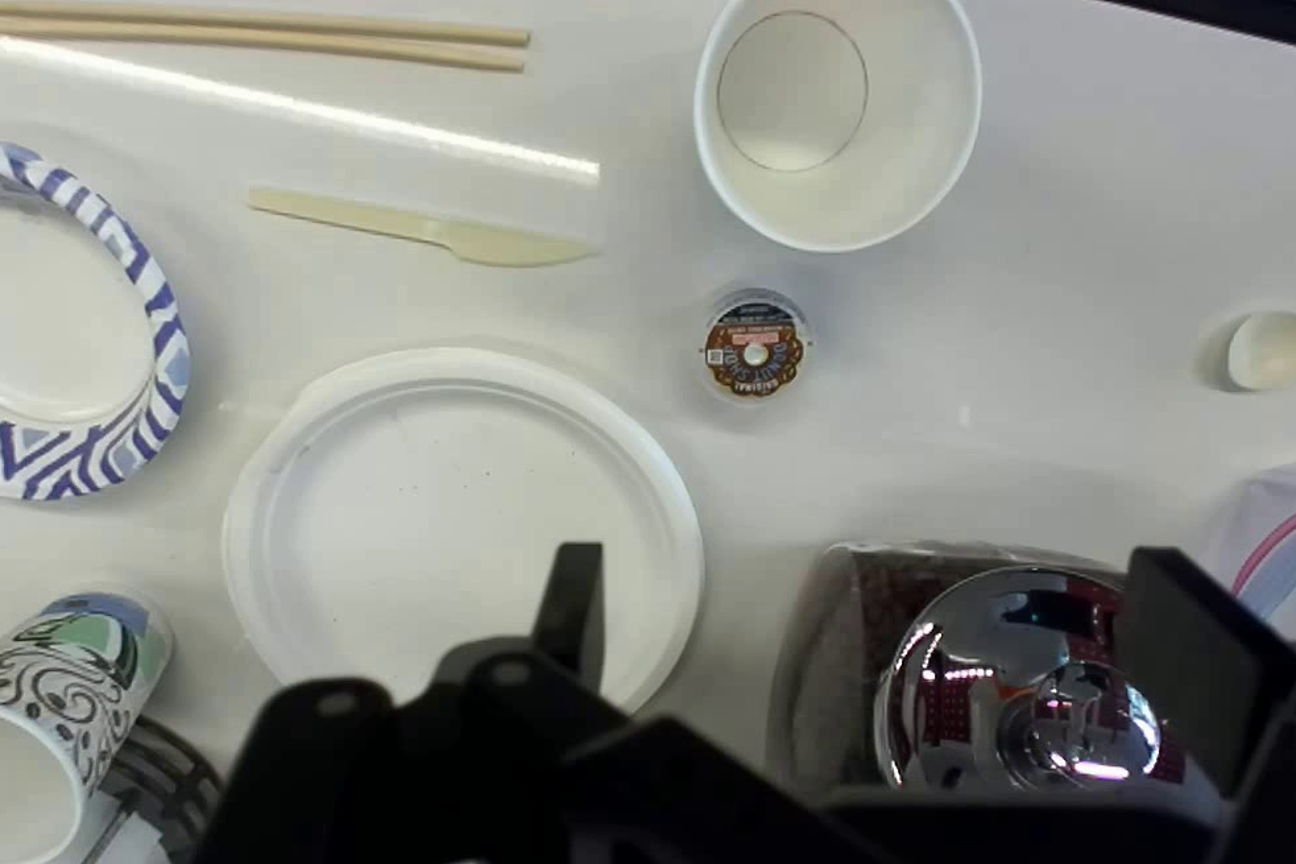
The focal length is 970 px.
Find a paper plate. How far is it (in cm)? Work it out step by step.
Position in the image: (451, 459)
Edges: (226, 517), (699, 534)
Span in pixels = sqrt((699 - 226)^2 + (534 - 517)^2) = 473 px
Physical span ≈ 21.8 cm
Distance from the camera = focal length * physical span / span in pixels = 970 * 21.8 / 473 = 44.7 cm
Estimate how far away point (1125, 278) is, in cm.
43.2
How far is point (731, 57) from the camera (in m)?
0.385
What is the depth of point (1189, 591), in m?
0.138
